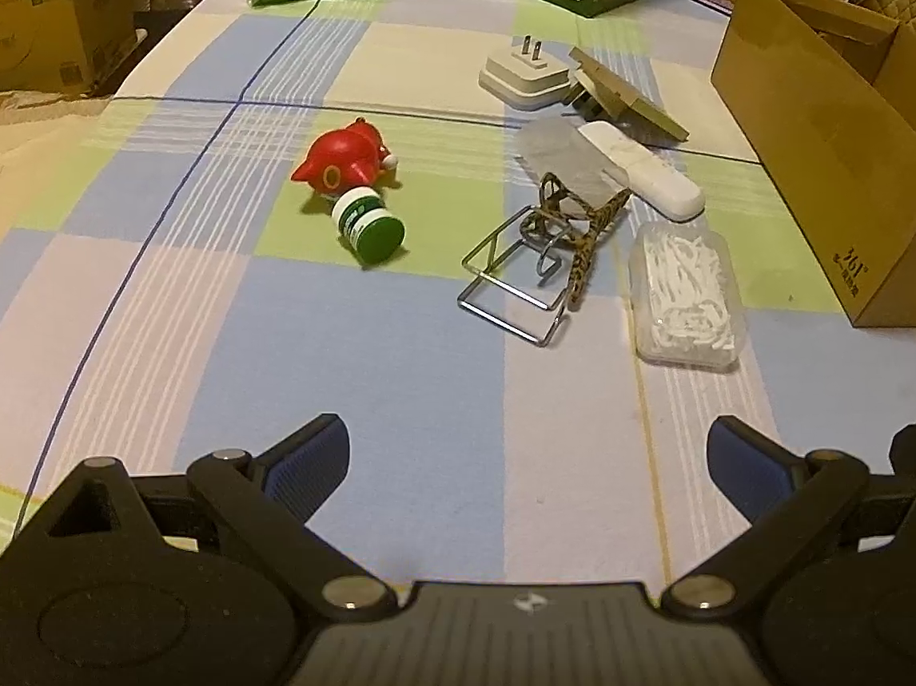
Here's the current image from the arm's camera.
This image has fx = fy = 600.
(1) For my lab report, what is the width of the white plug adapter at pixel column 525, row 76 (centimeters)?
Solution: 7 centimeters
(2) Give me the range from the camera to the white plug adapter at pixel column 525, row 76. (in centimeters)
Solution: 46 centimeters
